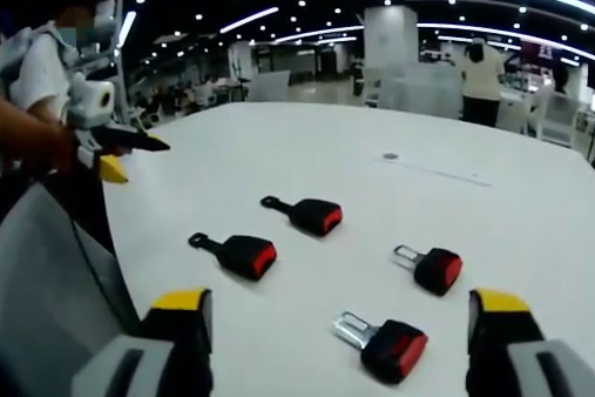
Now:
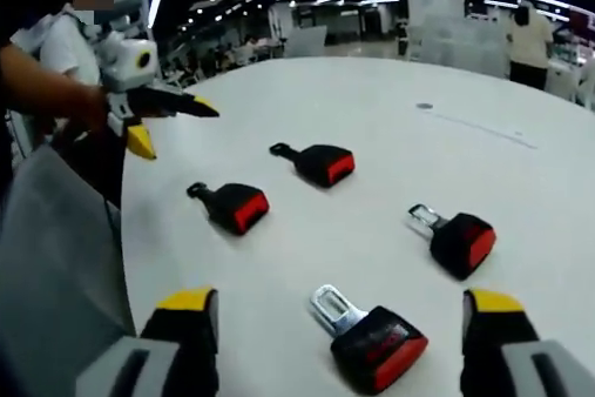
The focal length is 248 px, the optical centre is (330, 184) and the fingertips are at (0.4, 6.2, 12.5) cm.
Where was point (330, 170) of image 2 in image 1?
[325, 222]
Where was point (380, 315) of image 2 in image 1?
[392, 325]
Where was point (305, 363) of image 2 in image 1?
[337, 372]
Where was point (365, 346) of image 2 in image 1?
[387, 347]
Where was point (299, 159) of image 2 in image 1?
[293, 212]
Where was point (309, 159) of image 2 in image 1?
[302, 212]
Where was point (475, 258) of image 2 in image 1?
[449, 280]
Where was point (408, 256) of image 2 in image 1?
[397, 284]
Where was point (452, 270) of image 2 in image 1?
[433, 290]
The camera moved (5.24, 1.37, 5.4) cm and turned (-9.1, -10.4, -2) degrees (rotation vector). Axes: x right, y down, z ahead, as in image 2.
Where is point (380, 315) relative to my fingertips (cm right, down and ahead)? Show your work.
Same point in image 1: (392, 325)
Lens distortion: too large to triangulate
Estimated depth ≈ 13.8 cm
Right of the camera ≈ 3.1 cm
Down from the camera ≈ 8.2 cm
Offset = (right, down, depth) - fingertips = (3.1, 8.2, 13.8) - (0.4, 6.2, 12.5) = (2.7, 2.0, 1.3) cm
Between the fingers? no
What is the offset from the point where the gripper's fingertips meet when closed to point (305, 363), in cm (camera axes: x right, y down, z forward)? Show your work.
Same point in image 1: (337, 372)
Lens distortion: too large to triangulate
Estimated depth ≈ 13.7 cm
Right of the camera ≈ -1.7 cm
Down from the camera ≈ 12.3 cm
Offset = (right, down, depth) - fingertips = (-1.7, 12.3, 13.7) - (0.4, 6.2, 12.5) = (-2.1, 6.1, 1.2) cm
Between the fingers? no
